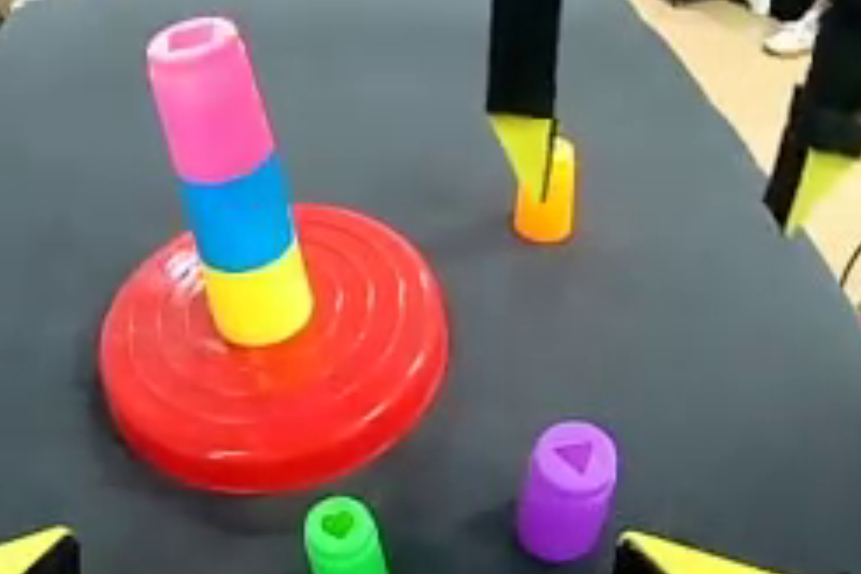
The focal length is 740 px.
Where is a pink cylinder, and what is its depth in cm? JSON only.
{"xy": [194, 64], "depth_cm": 25.1}
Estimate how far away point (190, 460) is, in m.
0.304
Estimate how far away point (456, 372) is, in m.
0.345
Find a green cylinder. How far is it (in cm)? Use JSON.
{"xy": [344, 530], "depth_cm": 24.4}
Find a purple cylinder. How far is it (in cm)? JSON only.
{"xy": [568, 488], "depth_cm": 23.6}
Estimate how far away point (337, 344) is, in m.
0.334
